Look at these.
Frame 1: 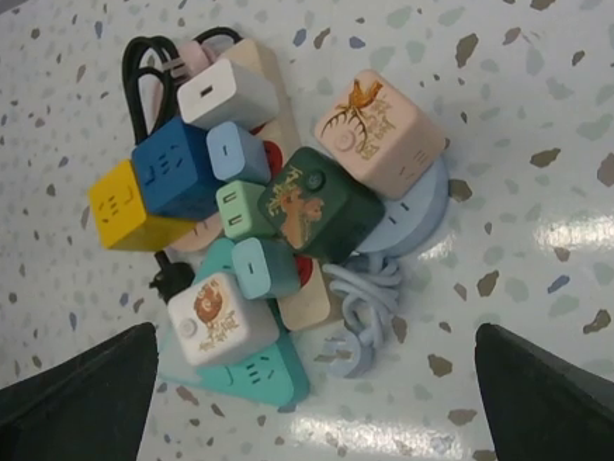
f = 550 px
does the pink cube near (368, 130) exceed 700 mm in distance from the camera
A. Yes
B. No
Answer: B. No
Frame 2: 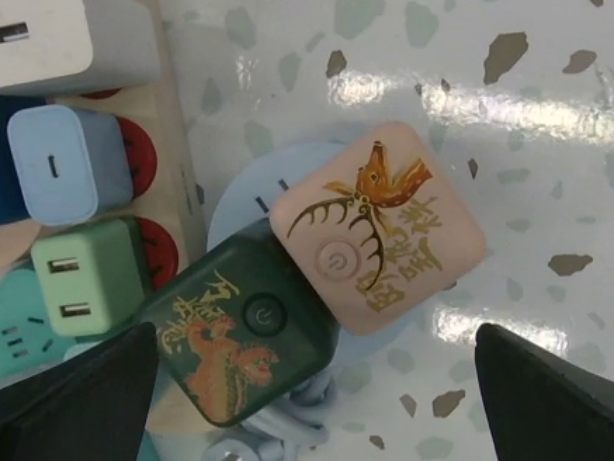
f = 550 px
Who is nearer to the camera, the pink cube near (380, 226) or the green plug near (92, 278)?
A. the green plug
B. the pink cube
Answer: B. the pink cube
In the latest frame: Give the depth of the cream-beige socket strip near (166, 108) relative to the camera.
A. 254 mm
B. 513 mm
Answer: A. 254 mm
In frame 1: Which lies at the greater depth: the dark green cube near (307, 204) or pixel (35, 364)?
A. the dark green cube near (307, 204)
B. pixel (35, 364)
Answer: B. pixel (35, 364)
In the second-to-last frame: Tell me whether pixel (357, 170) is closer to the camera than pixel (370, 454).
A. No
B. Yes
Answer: B. Yes
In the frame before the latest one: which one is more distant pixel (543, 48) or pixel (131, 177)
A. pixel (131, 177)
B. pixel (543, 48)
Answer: A. pixel (131, 177)
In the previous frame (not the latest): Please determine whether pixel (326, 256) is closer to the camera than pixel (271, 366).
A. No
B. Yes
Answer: B. Yes
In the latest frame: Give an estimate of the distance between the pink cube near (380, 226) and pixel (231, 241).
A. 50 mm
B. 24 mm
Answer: A. 50 mm
